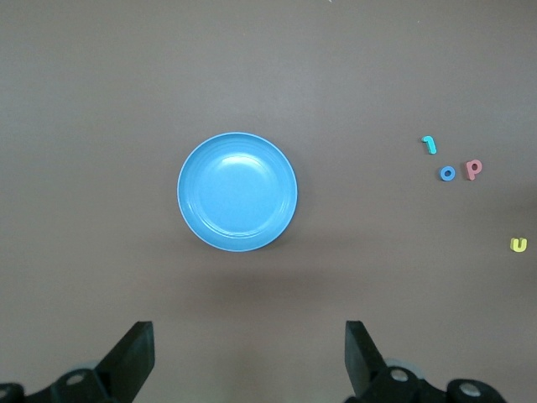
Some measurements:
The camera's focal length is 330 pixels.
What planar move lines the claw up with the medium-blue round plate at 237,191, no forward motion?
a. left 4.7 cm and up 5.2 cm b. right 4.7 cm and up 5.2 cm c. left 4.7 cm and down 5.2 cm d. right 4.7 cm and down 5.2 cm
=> a
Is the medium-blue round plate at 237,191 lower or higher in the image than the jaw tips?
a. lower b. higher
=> b
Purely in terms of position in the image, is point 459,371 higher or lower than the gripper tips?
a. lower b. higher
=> a
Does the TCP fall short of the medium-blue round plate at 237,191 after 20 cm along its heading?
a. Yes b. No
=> a
